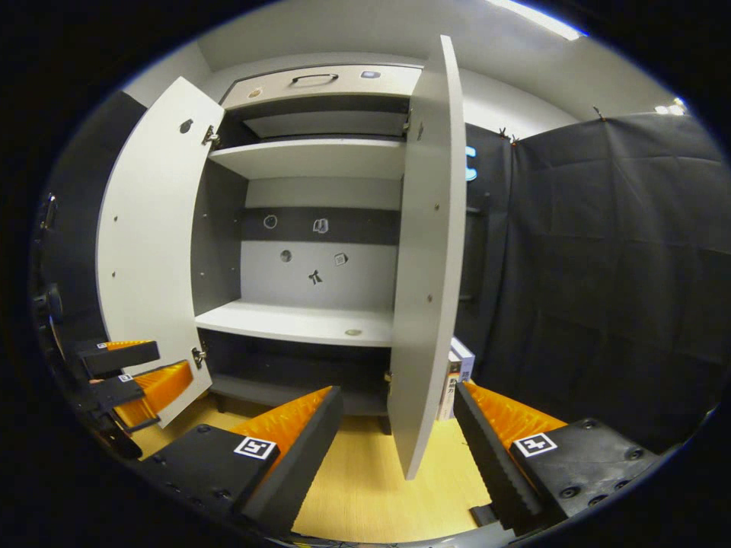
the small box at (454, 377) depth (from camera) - 57 cm
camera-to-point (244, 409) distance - 59 cm
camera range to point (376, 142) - 44 cm
